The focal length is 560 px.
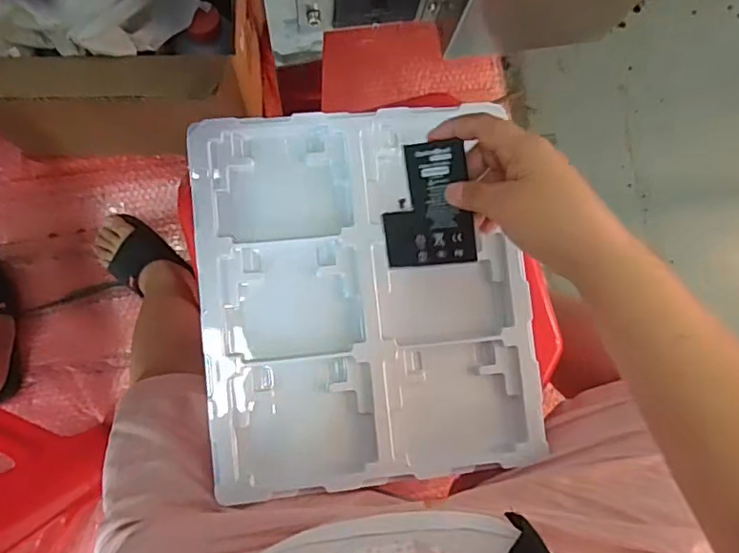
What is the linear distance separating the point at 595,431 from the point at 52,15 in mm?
714

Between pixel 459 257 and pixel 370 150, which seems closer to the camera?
pixel 459 257

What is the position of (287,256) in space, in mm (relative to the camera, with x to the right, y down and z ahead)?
(-70, -17, 481)

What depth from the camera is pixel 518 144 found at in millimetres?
340

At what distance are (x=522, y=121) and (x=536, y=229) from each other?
803mm

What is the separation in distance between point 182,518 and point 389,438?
6.90 inches

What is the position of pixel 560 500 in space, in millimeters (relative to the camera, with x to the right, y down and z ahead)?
(146, 171, 426)

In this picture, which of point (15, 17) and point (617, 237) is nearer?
point (617, 237)

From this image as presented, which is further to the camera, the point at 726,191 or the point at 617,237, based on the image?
the point at 726,191

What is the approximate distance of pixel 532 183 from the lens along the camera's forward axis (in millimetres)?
335

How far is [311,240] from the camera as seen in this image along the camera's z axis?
48.3 centimetres

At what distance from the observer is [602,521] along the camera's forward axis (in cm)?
41.2

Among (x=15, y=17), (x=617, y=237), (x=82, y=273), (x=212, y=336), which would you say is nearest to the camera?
(x=617, y=237)

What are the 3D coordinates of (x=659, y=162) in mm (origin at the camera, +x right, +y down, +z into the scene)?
(547, -215, 1052)

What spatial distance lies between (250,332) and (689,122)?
995 millimetres

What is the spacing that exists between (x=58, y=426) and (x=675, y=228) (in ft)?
3.736

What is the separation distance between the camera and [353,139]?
48.5 cm

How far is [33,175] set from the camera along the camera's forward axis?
0.891 m

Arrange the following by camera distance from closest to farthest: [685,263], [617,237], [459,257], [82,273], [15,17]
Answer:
1. [617,237]
2. [459,257]
3. [15,17]
4. [82,273]
5. [685,263]

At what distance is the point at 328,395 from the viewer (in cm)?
47.0

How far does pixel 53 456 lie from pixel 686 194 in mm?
1158

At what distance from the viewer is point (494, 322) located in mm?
488

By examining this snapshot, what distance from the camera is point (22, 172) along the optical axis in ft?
2.899
